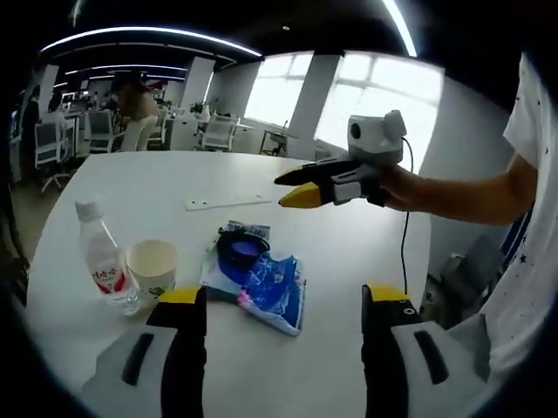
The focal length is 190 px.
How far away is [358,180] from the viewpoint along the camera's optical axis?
21.4 cm

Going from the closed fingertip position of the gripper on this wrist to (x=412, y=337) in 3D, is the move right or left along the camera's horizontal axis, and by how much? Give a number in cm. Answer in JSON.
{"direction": "right", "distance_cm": 5.5}

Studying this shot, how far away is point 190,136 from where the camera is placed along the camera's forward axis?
2.67 m

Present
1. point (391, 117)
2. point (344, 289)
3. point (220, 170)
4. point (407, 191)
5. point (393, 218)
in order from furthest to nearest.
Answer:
1. point (393, 218)
2. point (220, 170)
3. point (344, 289)
4. point (407, 191)
5. point (391, 117)

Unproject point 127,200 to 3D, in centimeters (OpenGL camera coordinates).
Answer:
(-42.4, 1.7, -36.2)

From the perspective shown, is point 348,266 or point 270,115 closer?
point 348,266

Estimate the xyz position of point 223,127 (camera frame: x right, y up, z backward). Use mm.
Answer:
(-993, 1306, -2700)

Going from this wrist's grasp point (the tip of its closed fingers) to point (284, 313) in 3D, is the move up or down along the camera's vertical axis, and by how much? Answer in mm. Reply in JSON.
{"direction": "down", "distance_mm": 103}

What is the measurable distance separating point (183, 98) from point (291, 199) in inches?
227.72

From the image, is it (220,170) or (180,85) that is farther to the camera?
(180,85)

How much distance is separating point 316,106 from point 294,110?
0.50m

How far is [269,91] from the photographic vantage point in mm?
3510

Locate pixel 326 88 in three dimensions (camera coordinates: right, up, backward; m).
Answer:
(0.707, 1.978, -2.536)

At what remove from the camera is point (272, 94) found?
3.47 metres

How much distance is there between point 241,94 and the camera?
4070 mm

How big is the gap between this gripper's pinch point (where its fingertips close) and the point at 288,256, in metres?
0.28

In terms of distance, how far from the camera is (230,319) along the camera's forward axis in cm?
22.4

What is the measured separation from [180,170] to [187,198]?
23.8cm

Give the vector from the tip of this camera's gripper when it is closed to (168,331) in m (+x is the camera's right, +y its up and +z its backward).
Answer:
(-0.045, -0.001, 0.073)

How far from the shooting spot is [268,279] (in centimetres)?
28.0

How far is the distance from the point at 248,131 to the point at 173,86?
3.91 metres

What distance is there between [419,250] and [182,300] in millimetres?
860

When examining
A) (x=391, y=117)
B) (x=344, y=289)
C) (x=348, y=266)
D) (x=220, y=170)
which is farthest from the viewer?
(x=220, y=170)

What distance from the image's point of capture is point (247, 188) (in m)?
0.66

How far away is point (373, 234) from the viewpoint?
2.060 feet

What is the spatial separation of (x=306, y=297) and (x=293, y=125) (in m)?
3.26

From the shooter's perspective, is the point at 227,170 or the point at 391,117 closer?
the point at 391,117
